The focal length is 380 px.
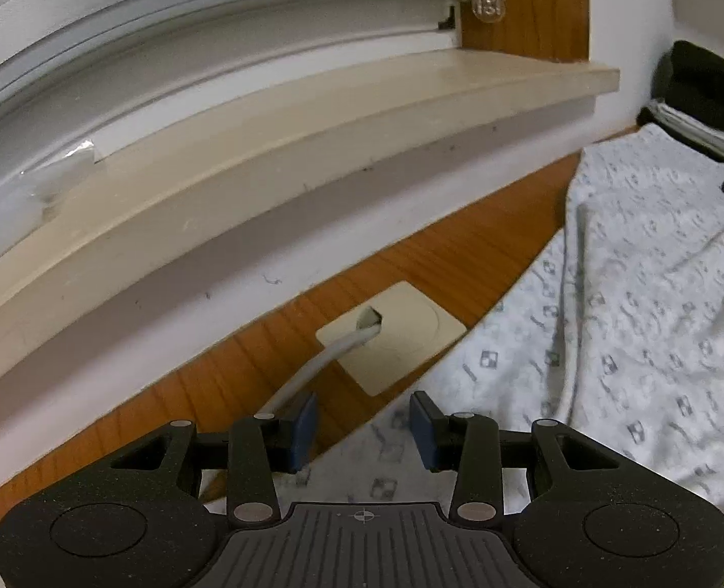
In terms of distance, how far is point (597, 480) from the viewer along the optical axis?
60 millimetres

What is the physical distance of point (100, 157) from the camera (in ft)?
0.610

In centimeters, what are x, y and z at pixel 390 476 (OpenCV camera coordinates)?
(1.1, 7.2, 14.0)

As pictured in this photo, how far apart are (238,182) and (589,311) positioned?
194 millimetres

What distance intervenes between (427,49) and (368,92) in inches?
6.97

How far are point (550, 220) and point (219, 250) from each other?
239 millimetres

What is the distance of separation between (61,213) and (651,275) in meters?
0.351

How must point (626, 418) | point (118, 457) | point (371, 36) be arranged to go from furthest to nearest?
point (371, 36)
point (626, 418)
point (118, 457)

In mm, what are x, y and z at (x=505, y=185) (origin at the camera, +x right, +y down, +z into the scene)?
(127, -97, 315)

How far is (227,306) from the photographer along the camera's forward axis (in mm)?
213

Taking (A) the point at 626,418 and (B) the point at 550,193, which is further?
(B) the point at 550,193

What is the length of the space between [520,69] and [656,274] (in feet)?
0.582

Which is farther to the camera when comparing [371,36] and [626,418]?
[371,36]

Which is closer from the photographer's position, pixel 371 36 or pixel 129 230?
pixel 129 230

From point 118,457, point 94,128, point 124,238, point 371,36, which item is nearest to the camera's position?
point 118,457

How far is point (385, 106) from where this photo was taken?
0.545 ft

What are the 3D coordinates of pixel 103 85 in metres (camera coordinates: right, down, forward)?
(-0.154, -0.125, 0.165)

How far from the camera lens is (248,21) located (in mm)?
198

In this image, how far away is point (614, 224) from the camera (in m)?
0.255

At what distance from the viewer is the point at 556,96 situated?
239mm

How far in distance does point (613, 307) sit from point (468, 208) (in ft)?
0.463

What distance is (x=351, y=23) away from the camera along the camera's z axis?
0.248m

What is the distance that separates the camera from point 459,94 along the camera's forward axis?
182 mm
